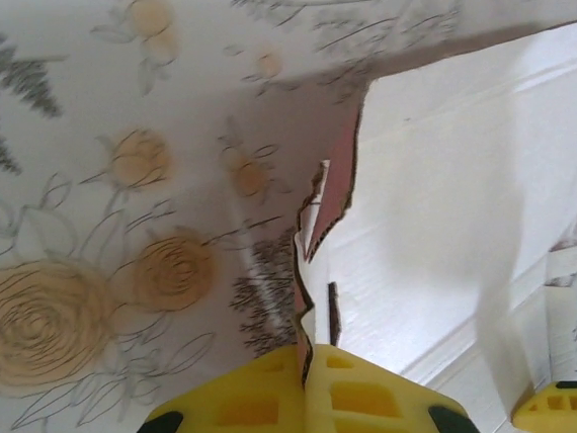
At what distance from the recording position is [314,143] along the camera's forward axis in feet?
0.526

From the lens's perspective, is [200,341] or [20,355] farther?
[200,341]

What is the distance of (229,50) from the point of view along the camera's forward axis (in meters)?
0.138

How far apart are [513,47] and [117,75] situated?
20.9 centimetres

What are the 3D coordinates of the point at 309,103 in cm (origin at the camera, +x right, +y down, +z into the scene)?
(0.8, -4.5, 15.7)

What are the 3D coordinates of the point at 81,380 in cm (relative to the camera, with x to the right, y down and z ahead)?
(-6.6, 5.2, 12.5)

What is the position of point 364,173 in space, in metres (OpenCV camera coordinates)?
(0.033, -0.019, 0.172)

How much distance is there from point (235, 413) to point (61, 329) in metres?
0.076

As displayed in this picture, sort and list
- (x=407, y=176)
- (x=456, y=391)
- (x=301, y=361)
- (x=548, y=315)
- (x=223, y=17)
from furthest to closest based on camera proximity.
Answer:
(x=548, y=315), (x=456, y=391), (x=407, y=176), (x=223, y=17), (x=301, y=361)

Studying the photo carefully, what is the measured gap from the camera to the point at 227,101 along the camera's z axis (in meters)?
0.139

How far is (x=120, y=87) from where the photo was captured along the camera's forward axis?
122mm

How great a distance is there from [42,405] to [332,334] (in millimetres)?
110

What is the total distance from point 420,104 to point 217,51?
99 mm

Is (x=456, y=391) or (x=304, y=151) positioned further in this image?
(x=456, y=391)

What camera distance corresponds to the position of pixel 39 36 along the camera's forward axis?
110 mm

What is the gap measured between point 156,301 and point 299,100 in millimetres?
91

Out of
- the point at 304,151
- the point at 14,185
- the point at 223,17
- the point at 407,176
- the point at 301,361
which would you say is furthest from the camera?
the point at 407,176

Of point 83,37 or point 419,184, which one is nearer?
point 83,37

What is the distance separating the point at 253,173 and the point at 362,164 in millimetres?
51

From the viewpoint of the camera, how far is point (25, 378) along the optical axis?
0.117 metres

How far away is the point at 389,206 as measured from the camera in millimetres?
182

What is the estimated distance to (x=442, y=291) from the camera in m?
0.210

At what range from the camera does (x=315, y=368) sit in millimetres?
78
